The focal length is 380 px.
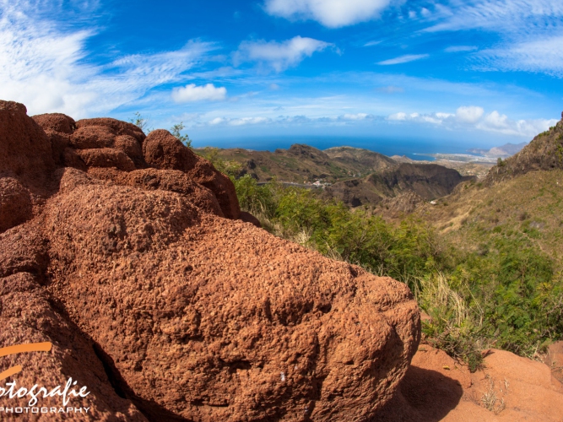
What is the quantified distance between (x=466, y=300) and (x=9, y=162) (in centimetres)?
580

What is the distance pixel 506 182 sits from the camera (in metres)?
31.8

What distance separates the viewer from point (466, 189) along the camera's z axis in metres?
37.3

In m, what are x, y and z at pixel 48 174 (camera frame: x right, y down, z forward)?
(-2.05, -0.32, 3.19)

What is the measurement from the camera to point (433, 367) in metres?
3.70

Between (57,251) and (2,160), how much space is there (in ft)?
3.65

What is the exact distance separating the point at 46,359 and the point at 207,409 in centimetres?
96

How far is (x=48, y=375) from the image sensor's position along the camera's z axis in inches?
66.8

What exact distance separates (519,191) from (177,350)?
108ft

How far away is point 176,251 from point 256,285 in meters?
0.54

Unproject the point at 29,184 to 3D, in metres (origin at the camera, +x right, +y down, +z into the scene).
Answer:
(-2.03, -0.21, 2.90)

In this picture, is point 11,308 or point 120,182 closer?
point 11,308

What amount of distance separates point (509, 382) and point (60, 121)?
5.15m

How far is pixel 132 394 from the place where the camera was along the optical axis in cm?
225

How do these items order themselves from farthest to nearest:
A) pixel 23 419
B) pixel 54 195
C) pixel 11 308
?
pixel 54 195 > pixel 11 308 > pixel 23 419

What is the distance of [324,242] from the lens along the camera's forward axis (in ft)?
21.2

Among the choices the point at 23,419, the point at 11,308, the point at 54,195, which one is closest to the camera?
the point at 23,419

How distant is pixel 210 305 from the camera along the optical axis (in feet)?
6.90

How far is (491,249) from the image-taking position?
21976 millimetres

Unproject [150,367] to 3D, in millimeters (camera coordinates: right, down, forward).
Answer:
(-772, 922, 2181)

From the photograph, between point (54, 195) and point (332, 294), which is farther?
point (54, 195)

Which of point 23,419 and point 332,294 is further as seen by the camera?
point 332,294

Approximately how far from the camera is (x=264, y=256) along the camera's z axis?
2.49 m
